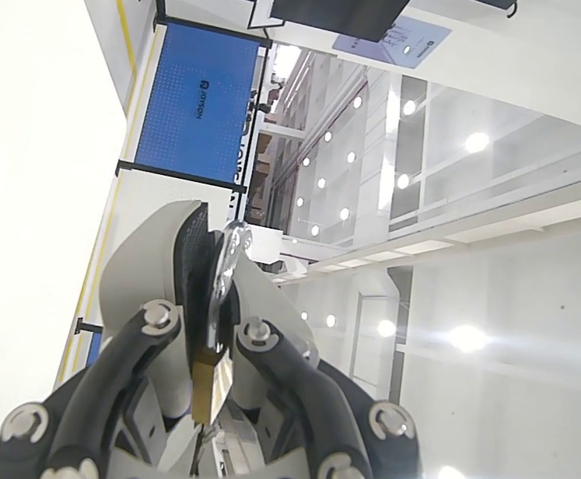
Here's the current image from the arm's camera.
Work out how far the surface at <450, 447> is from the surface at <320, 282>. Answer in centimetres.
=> About 411 cm.
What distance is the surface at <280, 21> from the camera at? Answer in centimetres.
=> About 290 cm.
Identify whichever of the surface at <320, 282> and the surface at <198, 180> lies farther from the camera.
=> The surface at <320, 282>.
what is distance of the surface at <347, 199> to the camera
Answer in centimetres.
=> About 814 cm.
